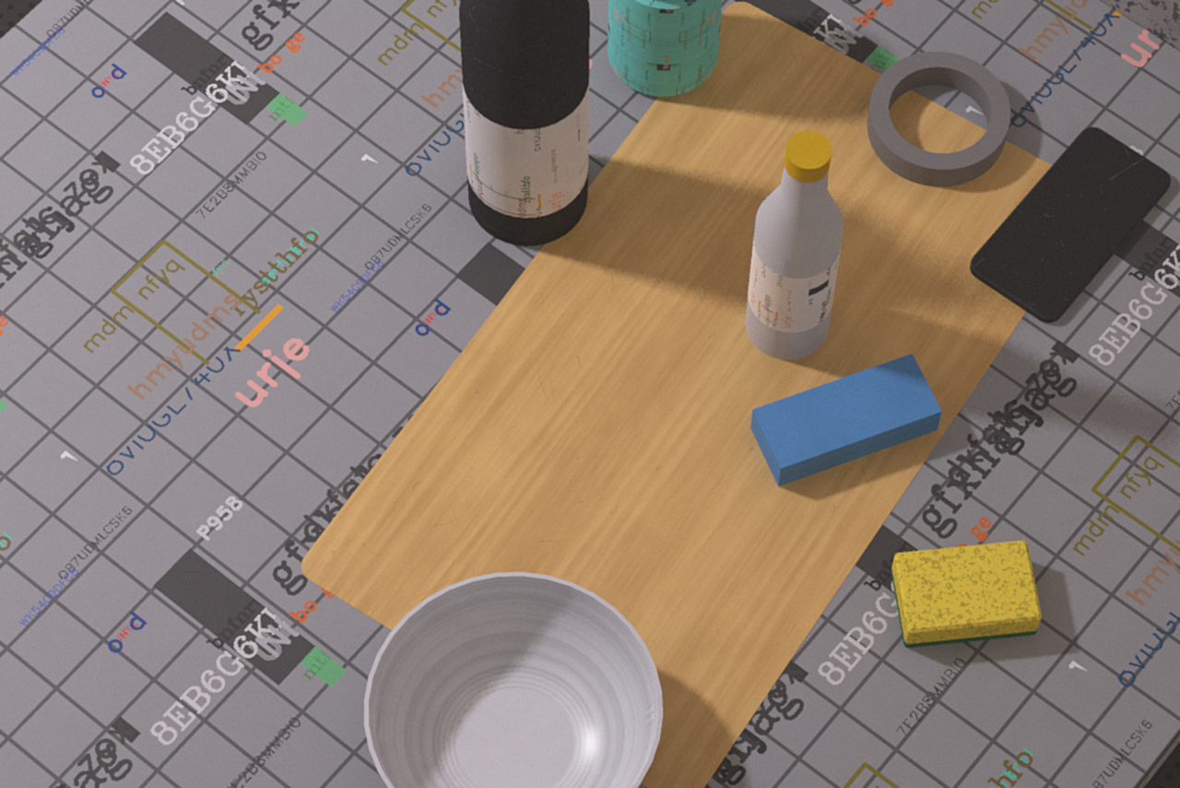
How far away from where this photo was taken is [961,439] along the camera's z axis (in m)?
2.228

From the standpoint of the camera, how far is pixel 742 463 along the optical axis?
2.217 metres

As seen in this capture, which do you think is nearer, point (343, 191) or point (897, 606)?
point (897, 606)

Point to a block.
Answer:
(845,419)

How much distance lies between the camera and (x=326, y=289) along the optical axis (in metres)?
2.282

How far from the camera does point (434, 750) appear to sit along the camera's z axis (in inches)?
82.94

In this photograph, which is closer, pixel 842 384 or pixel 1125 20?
pixel 842 384

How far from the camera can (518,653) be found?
2.135m

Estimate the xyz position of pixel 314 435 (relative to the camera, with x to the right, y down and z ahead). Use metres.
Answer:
(-0.194, 0.030, 2.226)

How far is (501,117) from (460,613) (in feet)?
1.110

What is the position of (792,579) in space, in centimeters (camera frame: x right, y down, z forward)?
(13.9, 12.7, 217.5)

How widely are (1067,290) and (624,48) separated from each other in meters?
0.369

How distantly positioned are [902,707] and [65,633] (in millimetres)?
571

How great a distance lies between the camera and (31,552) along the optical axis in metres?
2.182

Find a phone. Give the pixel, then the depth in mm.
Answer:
[1069,224], 2302 mm

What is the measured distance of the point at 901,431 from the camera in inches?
86.95

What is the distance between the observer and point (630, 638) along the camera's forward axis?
2.091m

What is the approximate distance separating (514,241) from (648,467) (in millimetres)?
205
